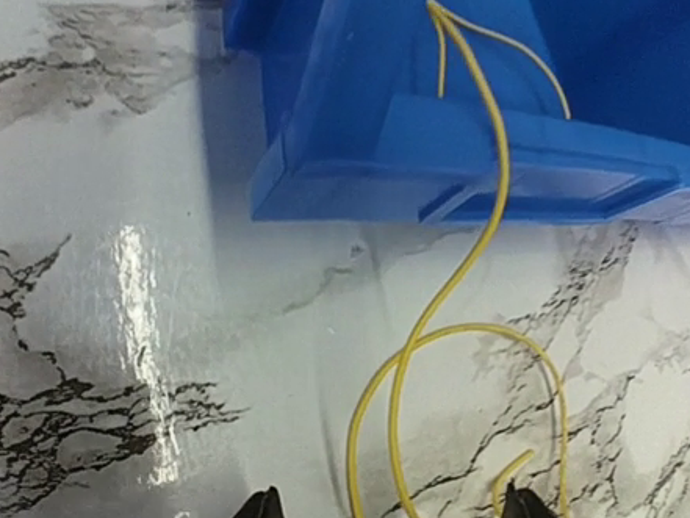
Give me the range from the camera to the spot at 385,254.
~15.0 centimetres.
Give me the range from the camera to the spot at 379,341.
~14.2 centimetres.
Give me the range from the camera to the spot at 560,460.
~15.6 centimetres.
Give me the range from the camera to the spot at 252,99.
~14.5 centimetres.
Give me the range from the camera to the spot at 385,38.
~7.0 centimetres.
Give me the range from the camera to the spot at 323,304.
~13.8 centimetres.
